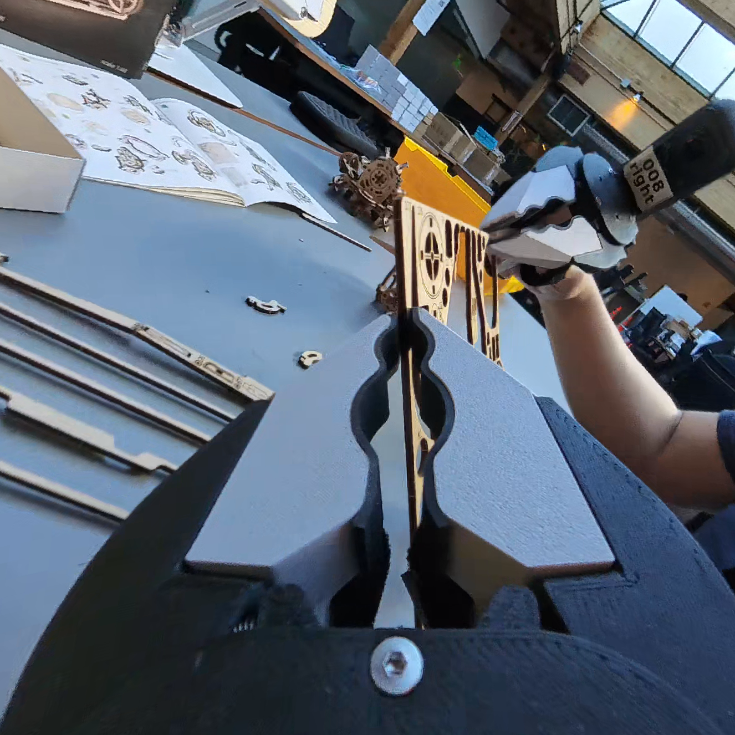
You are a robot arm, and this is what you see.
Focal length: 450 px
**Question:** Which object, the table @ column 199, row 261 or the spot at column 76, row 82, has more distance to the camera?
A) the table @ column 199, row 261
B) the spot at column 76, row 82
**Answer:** B

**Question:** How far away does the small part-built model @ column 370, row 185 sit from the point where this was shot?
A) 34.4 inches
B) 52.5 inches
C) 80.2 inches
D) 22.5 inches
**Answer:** D

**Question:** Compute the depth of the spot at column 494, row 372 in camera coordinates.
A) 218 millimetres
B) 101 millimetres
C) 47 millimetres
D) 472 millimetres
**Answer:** B

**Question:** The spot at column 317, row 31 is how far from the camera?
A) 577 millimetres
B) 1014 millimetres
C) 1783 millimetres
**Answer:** A

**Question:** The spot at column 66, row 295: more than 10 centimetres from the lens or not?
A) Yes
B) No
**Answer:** A

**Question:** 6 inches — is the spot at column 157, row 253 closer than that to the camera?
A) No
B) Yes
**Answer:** A

